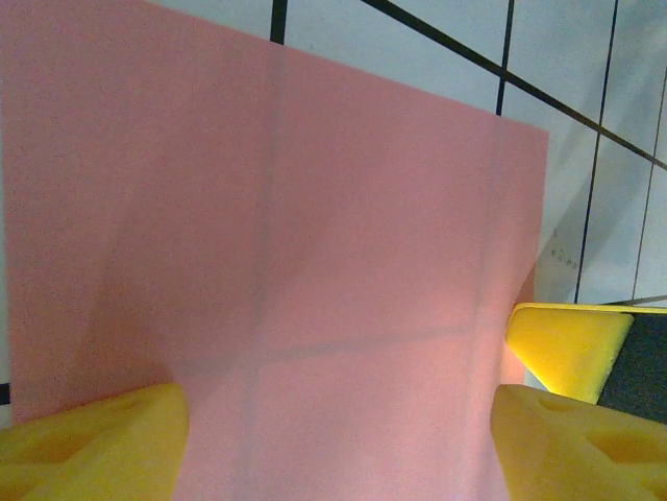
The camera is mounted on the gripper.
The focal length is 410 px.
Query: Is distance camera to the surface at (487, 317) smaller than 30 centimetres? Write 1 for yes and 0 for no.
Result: 1
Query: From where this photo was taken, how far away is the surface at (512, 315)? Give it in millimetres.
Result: The camera is separated from the surface at (512, 315) by 183 millimetres.
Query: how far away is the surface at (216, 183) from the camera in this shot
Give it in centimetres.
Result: Measured from the camera, the surface at (216, 183) is 9.4 centimetres away.
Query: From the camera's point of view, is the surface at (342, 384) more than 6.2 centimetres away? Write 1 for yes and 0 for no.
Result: 1
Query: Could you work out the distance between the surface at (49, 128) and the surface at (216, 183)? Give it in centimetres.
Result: As the crow flies, the surface at (49, 128) to the surface at (216, 183) is 3.3 centimetres.
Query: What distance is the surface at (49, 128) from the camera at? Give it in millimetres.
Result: The estimated depth of the surface at (49, 128) from the camera is 74 millimetres.
